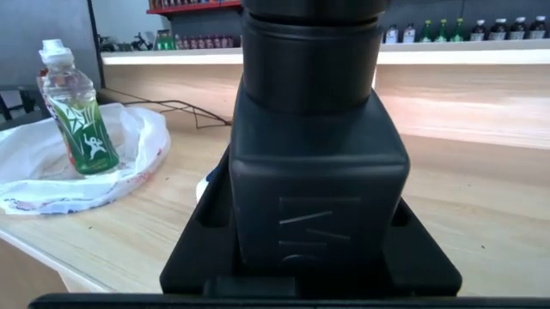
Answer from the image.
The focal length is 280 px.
What's the 3D distance pixel (537, 200) to pixel (202, 125)? Tell me briefly.
Approximately 66.5 centimeters.
Which is further off, pixel (537, 200) or pixel (262, 222)? Answer in a sentence.
It would be pixel (537, 200).
Distance, pixel (126, 86) to pixel (315, 195)? Answer in a sentence.
My estimate is 101.3 centimeters.
Tell me how far into the scene pixel (202, 125) sits, measured from the camera. Answer in a sentence.
Its depth is about 73.9 centimeters.
